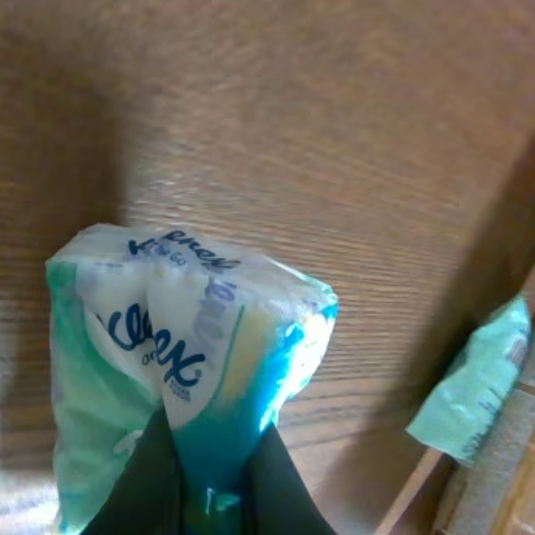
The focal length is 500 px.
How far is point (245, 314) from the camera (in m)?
0.071
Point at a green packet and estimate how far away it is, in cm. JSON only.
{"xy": [450, 425], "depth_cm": 23.6}
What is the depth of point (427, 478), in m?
0.292
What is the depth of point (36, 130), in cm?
9.5
